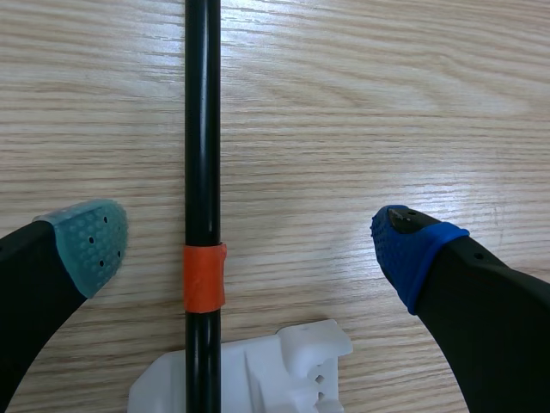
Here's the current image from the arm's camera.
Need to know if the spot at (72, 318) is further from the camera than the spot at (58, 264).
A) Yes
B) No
A
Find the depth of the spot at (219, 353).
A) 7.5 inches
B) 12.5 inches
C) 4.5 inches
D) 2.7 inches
C
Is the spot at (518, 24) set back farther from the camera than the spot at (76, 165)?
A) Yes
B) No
A
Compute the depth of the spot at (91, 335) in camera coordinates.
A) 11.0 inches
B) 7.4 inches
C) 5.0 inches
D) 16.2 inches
C
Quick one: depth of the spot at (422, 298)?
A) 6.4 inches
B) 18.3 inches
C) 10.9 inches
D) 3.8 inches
D
